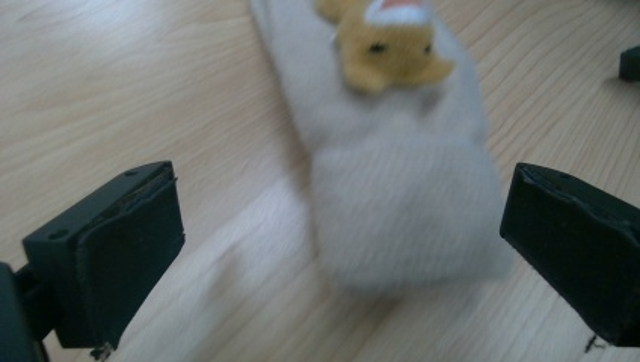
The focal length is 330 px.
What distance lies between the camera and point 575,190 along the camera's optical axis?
0.066 meters

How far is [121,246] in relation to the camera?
6.2cm

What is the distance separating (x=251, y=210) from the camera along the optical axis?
146 mm

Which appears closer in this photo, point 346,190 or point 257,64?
point 346,190

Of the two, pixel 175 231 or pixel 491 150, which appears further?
pixel 491 150

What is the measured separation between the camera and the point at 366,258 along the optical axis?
11.4 centimetres

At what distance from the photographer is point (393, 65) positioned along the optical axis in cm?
11.6

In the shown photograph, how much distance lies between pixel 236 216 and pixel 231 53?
9.3 centimetres

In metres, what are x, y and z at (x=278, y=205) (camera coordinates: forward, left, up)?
(0.148, 0.019, -0.011)

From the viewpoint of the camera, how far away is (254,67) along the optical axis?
0.176 meters

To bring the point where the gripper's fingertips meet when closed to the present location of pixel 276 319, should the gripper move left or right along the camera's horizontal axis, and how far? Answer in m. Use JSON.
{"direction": "left", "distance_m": 0.027}

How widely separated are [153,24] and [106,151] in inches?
3.16

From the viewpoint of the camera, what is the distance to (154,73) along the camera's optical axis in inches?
6.64

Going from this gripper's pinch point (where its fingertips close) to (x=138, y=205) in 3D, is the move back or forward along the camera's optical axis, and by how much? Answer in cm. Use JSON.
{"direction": "back", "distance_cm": 4.5}

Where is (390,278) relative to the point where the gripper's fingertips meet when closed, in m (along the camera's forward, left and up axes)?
(0.002, -0.014, -0.032)

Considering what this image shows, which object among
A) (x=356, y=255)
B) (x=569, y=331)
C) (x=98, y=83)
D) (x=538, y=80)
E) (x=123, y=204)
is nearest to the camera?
(x=123, y=204)

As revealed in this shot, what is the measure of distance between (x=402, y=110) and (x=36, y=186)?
0.514 feet

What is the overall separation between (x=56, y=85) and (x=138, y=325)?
0.124 m

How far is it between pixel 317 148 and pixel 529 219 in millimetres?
77

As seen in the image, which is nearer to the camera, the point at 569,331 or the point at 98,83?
the point at 569,331

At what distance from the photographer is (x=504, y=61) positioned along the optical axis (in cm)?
19.4

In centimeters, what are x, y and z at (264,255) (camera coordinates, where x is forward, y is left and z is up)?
(13.9, 2.3, -3.2)

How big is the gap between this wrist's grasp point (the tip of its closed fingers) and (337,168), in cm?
1.5

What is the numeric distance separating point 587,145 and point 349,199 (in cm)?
14.9

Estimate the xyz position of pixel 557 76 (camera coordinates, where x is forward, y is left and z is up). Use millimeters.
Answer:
(194, -142, 63)

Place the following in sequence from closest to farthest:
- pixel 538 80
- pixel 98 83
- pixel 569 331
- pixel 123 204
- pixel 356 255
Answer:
pixel 123 204 → pixel 356 255 → pixel 569 331 → pixel 98 83 → pixel 538 80

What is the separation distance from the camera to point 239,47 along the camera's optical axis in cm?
18.1
